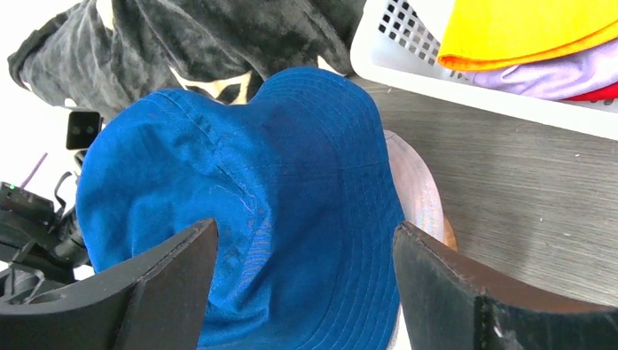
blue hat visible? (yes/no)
Yes.
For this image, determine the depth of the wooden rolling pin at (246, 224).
No wooden rolling pin in this image.
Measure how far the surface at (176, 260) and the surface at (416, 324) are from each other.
Approximately 7.4 cm.
